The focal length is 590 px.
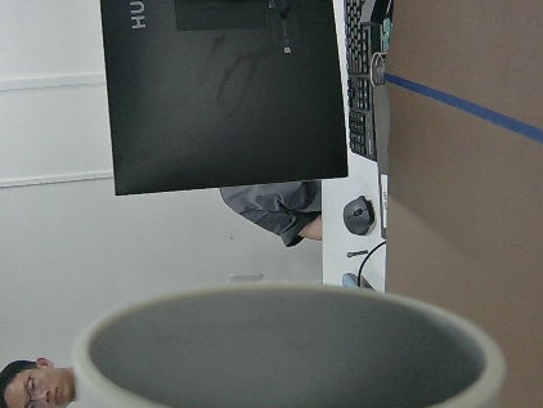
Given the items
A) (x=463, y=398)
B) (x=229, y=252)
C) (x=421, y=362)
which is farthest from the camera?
(x=229, y=252)

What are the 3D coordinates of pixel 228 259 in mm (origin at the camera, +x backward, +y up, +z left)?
(-2877, -267, 210)

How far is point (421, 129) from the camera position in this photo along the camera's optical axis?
2.142 ft

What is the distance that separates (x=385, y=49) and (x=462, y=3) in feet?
1.449

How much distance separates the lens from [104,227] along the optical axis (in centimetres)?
270.3

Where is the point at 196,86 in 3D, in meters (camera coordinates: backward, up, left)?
(-0.773, 0.154, 0.099)

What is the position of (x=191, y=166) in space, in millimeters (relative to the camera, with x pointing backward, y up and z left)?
(-772, 49, 105)

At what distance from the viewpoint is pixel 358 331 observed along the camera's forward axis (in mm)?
159

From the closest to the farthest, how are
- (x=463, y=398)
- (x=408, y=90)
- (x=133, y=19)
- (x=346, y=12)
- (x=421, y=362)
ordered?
(x=463, y=398) < (x=421, y=362) < (x=408, y=90) < (x=133, y=19) < (x=346, y=12)

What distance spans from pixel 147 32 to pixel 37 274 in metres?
2.222

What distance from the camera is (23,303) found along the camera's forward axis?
2.735m

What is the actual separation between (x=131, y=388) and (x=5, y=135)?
8.560 feet

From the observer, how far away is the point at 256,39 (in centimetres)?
79.2

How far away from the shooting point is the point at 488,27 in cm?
50.5

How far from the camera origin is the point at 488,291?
0.554 metres

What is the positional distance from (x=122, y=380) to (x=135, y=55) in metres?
0.677

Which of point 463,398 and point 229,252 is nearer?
point 463,398

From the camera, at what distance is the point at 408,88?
672 mm

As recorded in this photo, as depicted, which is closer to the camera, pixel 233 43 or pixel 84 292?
pixel 233 43

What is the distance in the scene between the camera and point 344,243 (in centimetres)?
135.7

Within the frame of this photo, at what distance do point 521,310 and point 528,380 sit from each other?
2.27 inches

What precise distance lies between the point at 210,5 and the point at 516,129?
1.486ft

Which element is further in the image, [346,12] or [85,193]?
[85,193]
